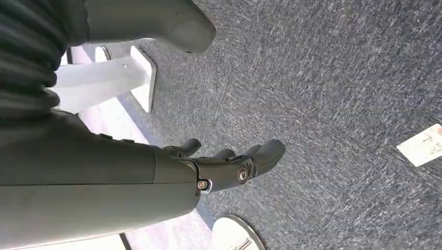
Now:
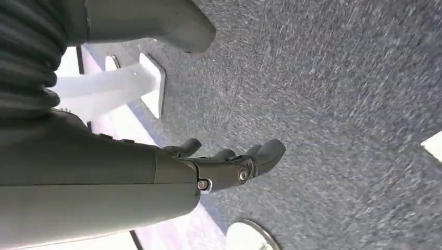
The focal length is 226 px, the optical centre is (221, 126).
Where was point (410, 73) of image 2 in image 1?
[389, 80]
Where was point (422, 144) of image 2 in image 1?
[397, 147]
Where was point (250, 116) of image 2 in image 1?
[239, 114]
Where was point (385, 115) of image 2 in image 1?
[365, 119]
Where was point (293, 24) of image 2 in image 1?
[283, 26]
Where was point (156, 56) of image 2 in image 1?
[148, 50]
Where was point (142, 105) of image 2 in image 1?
[131, 98]
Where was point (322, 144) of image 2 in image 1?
[307, 144]
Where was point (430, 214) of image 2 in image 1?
[401, 213]
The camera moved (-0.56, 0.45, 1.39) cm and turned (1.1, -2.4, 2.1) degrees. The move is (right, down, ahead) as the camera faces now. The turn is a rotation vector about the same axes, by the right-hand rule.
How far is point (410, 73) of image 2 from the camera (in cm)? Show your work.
Same point in image 1: (389, 80)
Lens distortion: small
Without the rotation = (389, 80) rotated by (-1.1, 2.4, -2.1) degrees = (402, 77)
Disparity in x = 402 - 410 = -8 px, too small to triangulate
Depth by eye: about 46.8 cm
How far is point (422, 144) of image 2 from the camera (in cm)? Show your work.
Same point in image 1: (397, 147)
Lens distortion: small
Without the rotation = (397, 147) rotated by (-1.1, 2.4, -2.1) degrees = (414, 145)
Disparity in x = 414 - 422 = -8 px, too small to triangulate
Depth by eye: about 48.9 cm
